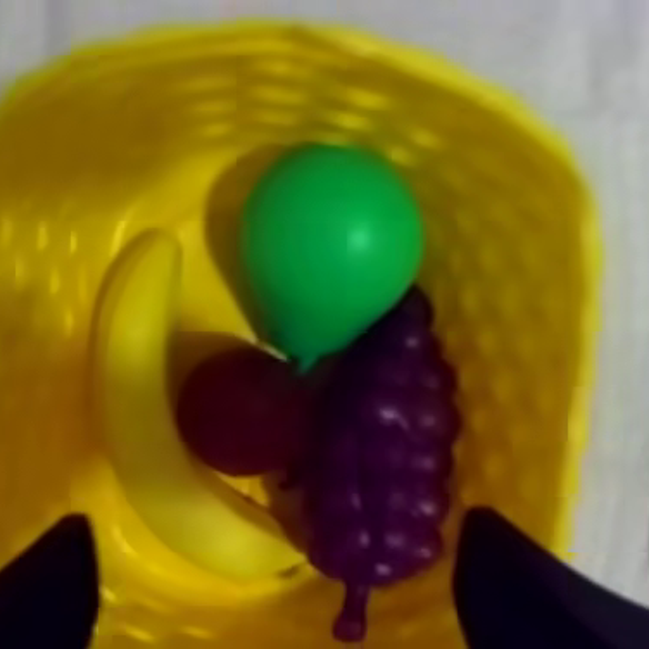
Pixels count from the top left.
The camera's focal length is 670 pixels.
Verify: width of the small red fruit at 239,409 > 2.3cm? Format: JSON
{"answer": true}
Looking at this photo, what's the depth of the small red fruit at 239,409? Give it in centimeters. Roughly is fine. Format: JSON
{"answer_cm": 24}
Any idea how far the small red fruit at 239,409 is from the curved yellow banana at 128,415? Give it in centimeters. Roughly is fine. Format: JSON
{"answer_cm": 4}
Compute the depth of the curved yellow banana at 128,415 in camera coordinates. Give it in centimeters. Roughly is fine. Format: JSON
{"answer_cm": 25}
Find the depth of the green pear at 327,251. Give it in centimeters. Roughly is fine. Format: JSON
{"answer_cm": 22}
